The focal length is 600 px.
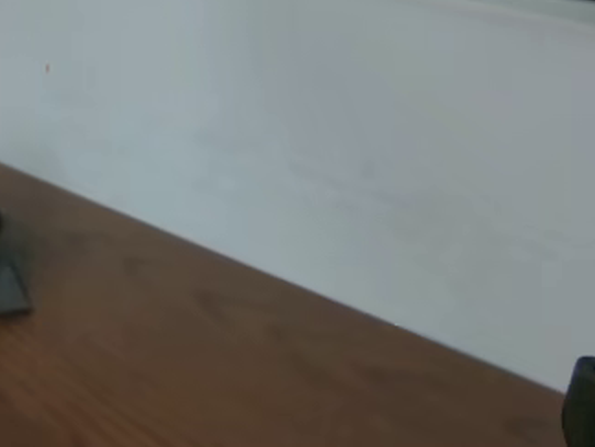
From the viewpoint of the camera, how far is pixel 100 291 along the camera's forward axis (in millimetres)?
628

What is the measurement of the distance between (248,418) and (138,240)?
333 millimetres

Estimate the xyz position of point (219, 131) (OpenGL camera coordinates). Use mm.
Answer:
(-96, 112, -719)

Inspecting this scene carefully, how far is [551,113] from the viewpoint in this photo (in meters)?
0.565

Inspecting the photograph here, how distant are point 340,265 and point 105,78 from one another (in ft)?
1.298

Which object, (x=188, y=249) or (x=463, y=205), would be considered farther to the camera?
(x=188, y=249)

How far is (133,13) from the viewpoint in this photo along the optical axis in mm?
727

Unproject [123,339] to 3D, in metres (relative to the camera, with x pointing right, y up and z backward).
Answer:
(-0.163, -0.108, -0.560)

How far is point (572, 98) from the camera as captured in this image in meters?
0.554

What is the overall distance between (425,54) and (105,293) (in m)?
0.412

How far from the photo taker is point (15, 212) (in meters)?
0.757

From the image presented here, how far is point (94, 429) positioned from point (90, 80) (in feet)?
1.624

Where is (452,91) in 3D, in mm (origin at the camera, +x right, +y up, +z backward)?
(155, 133, -595)

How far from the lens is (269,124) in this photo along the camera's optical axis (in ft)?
2.260

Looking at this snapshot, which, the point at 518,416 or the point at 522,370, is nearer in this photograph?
the point at 518,416

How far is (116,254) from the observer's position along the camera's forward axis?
70.8 centimetres

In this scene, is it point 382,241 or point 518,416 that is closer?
point 518,416

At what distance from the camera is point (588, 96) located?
54.8cm

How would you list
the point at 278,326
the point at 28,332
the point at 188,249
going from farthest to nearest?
1. the point at 188,249
2. the point at 278,326
3. the point at 28,332

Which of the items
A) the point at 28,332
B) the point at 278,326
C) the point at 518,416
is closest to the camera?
the point at 28,332

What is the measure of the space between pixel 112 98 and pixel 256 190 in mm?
239

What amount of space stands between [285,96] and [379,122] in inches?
4.44

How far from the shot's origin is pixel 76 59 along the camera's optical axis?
2.572 feet
